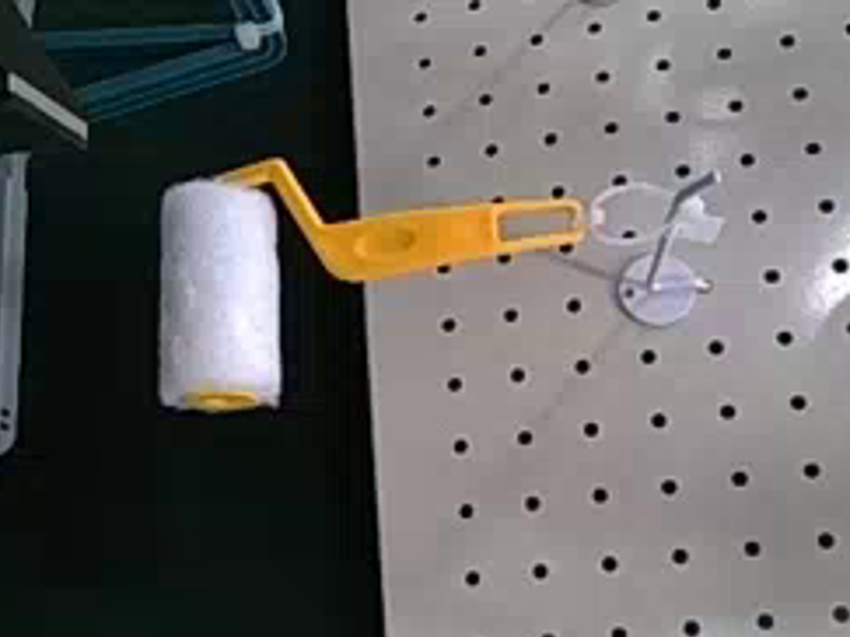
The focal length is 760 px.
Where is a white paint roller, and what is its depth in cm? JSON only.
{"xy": [222, 271], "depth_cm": 26.7}
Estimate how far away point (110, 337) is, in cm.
40.7
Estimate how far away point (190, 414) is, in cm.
38.9
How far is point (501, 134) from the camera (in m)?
0.37
